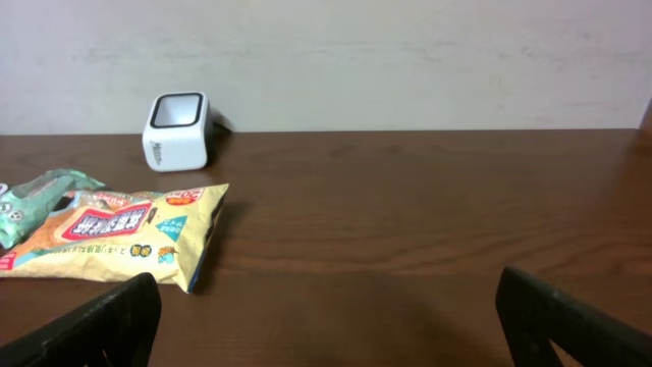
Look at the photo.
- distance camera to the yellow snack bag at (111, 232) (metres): 0.32
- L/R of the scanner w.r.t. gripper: left
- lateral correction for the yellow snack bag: left
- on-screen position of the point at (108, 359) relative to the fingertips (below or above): below
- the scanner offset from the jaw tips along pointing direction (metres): 0.38
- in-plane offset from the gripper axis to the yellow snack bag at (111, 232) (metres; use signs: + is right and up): -0.21, -0.10
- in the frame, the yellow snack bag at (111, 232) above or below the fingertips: above
